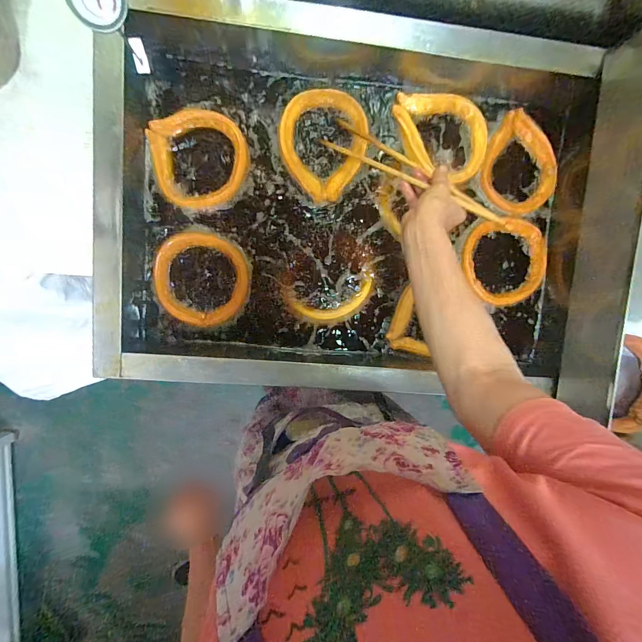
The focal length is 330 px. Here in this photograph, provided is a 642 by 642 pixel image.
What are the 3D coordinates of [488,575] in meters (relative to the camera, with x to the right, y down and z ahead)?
(0.092, 0.141, 0.177)

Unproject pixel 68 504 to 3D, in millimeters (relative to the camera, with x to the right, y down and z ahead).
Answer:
(-1104, 804, 1406)

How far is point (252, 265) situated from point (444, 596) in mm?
537

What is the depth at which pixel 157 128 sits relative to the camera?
570mm

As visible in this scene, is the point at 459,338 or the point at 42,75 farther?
the point at 42,75

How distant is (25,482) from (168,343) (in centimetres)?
135.2

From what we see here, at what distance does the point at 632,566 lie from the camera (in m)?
0.163

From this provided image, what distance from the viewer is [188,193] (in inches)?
23.37

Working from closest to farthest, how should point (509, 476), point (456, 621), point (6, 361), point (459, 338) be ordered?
point (456, 621) < point (509, 476) < point (459, 338) < point (6, 361)

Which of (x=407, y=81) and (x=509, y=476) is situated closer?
(x=509, y=476)

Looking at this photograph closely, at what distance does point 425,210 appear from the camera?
437 mm

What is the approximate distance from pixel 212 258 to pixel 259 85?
12.21 inches

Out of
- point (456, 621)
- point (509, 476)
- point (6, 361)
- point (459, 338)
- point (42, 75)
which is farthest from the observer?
point (6, 361)

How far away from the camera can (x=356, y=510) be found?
24.5 cm

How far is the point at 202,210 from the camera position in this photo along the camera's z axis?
1.961 feet

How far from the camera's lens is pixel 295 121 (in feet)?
1.982

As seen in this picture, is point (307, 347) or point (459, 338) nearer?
point (459, 338)

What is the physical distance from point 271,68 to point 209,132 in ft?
0.517

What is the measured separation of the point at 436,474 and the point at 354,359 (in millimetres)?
390

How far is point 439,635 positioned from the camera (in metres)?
0.157

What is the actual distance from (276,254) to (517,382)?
1.432 ft

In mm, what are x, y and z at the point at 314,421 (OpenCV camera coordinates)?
(-12, 171, 555)

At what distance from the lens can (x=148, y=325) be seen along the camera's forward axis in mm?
589
